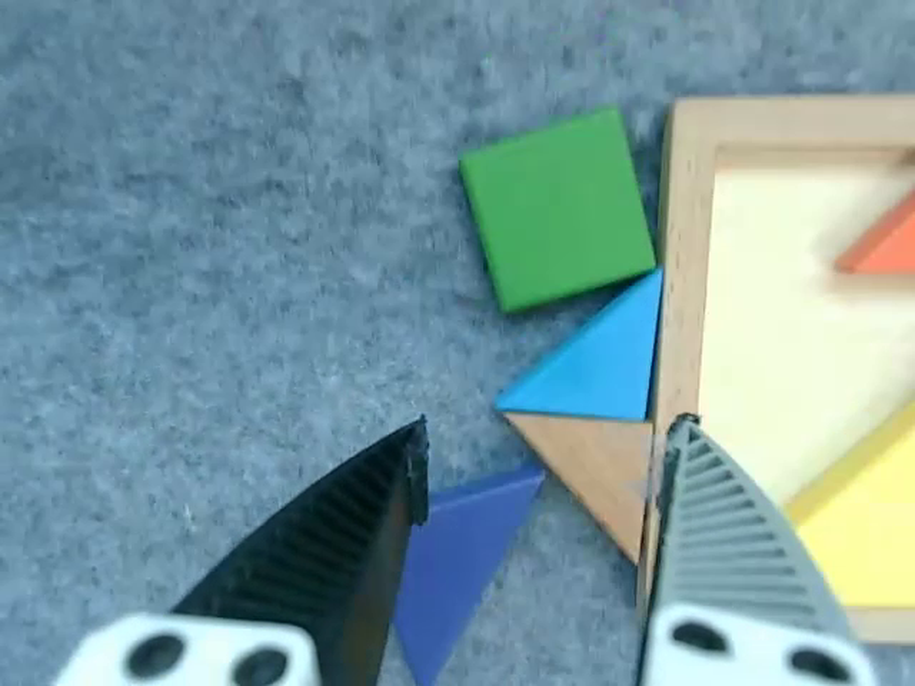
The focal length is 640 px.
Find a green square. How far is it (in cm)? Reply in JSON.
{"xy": [554, 192], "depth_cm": 13.7}
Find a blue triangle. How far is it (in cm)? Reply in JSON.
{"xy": [598, 375], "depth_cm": 14.4}
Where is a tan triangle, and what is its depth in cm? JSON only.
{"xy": [598, 456], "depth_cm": 14.7}
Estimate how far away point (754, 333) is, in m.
0.15
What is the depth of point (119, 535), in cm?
16.7
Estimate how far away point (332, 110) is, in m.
0.14
